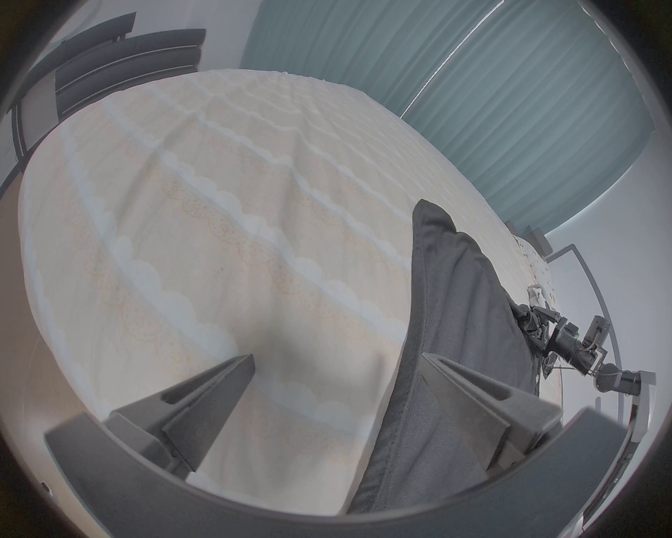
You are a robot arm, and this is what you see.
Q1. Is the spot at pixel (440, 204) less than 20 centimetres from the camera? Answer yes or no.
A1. no

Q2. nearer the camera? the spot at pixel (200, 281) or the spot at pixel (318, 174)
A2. the spot at pixel (200, 281)

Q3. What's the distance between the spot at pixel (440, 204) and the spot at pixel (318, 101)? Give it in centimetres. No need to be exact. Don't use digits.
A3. thirty-seven centimetres

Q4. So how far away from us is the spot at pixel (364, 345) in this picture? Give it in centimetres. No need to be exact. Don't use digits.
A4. twelve centimetres

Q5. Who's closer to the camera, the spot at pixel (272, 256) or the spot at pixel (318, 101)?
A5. the spot at pixel (272, 256)

